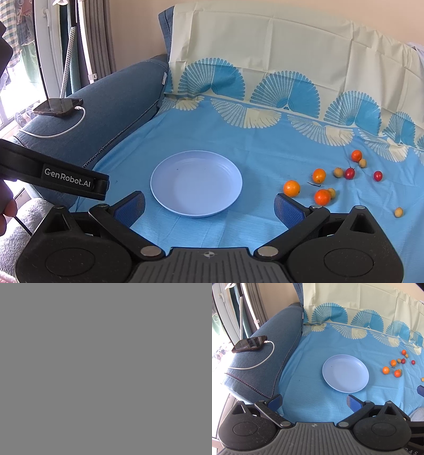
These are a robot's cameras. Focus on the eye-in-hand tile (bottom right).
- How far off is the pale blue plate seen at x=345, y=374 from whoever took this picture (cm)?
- Roughly 40.2 centimeters.
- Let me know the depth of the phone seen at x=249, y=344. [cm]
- 29.7 centimeters.
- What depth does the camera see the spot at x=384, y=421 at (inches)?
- Roughly 2.1 inches.
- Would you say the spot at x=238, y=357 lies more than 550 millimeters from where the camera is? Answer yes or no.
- No
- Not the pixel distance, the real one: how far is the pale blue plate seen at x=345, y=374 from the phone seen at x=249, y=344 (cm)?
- Close to 40.2 centimeters.
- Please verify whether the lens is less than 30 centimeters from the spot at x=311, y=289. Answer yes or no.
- No
